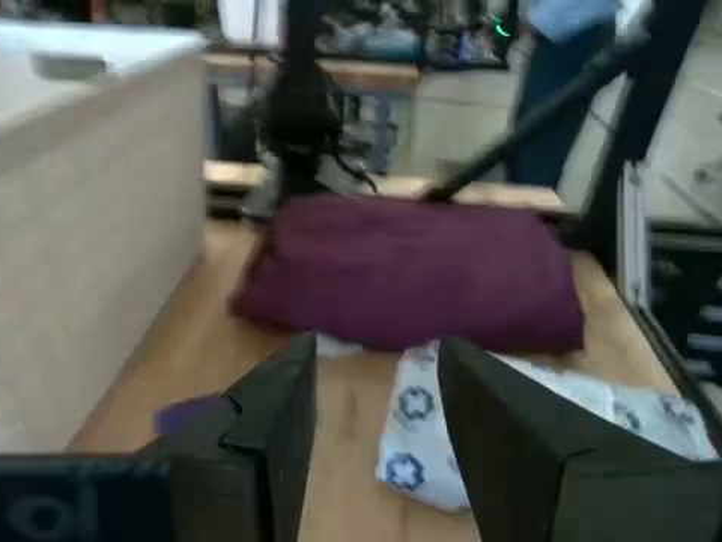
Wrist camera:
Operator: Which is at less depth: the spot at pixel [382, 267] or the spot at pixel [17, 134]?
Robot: The spot at pixel [17, 134].
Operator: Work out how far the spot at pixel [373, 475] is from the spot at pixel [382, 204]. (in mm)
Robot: 302 millimeters.
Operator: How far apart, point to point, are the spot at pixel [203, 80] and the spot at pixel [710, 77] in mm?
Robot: 4792 millimeters.
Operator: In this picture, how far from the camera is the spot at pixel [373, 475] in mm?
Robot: 326 millimeters.
